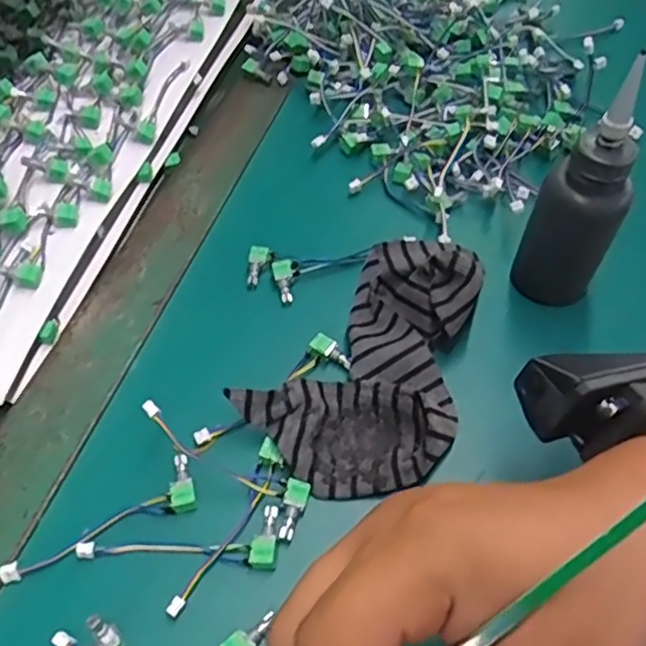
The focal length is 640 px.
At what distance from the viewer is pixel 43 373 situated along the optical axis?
0.36 m

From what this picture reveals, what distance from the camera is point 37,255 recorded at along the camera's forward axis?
391 millimetres

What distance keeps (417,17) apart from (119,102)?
26.7cm

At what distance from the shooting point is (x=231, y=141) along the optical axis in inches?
19.21

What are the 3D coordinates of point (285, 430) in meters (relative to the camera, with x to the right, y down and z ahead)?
(-0.019, 0.055, 0.324)

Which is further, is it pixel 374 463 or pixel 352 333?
pixel 352 333

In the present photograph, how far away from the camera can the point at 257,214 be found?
1.456ft

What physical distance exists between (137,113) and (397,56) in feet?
0.70

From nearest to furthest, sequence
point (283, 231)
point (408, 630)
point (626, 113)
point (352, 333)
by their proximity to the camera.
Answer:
point (408, 630)
point (626, 113)
point (352, 333)
point (283, 231)

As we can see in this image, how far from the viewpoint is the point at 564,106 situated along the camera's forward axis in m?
0.51

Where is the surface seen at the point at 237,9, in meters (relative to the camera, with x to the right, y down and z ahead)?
(-0.076, -0.279, 0.567)

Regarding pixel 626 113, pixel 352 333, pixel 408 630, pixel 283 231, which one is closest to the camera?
pixel 408 630

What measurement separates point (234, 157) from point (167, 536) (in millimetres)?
281

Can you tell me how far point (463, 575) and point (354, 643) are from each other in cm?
3.2

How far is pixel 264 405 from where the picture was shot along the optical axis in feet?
1.07

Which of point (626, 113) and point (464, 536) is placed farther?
point (626, 113)

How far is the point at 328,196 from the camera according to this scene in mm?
458

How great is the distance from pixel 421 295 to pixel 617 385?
0.14 m

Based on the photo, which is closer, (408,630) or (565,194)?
(408,630)

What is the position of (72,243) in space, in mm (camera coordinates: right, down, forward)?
(-159, -51, 405)

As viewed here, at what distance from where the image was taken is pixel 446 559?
163mm

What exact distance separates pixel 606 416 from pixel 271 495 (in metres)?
0.16

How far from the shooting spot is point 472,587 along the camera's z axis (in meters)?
0.16
